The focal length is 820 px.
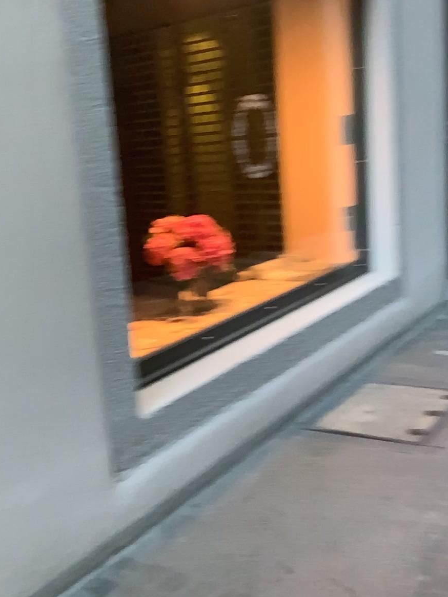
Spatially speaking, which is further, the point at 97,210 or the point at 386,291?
the point at 386,291

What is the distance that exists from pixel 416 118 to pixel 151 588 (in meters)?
3.23

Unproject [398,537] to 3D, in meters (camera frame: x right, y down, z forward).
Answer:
(0.51, 0.70, 2.43)

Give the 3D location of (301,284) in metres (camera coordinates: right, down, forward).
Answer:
(0.36, -0.07, 3.87)

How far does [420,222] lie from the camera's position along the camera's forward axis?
15.9ft

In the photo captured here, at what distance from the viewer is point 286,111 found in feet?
14.8

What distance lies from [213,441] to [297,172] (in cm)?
211

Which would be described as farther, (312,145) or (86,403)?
(312,145)

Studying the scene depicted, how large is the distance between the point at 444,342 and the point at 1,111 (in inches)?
123

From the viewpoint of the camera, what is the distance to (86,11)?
7.30 feet

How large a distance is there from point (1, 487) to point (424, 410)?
1.96 meters

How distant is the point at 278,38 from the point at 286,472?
99.0 inches

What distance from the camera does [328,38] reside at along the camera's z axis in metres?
4.39

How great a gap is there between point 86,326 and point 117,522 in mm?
601

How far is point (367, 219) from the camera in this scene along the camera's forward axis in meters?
4.46

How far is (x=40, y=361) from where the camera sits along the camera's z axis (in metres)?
2.13

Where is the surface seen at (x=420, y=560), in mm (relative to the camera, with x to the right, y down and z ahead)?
(544, 726, 2298)

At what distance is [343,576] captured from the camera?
2.25m

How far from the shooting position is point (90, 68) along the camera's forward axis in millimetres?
2244

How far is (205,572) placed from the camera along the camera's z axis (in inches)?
90.6
